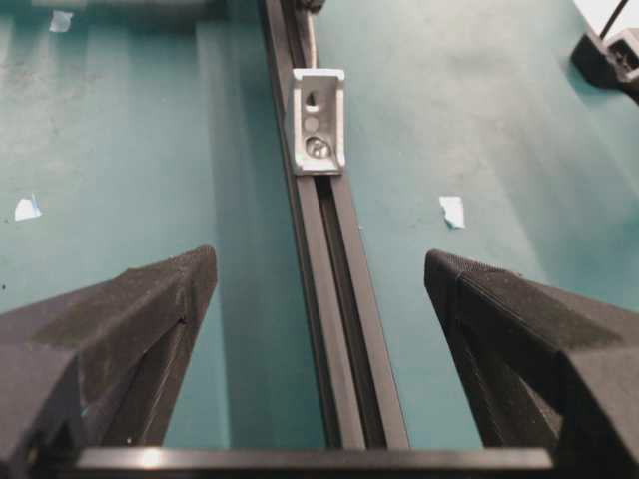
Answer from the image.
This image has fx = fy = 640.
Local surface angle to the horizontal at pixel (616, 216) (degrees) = 0
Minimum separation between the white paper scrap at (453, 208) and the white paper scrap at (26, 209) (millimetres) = 169
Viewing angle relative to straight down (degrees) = 39
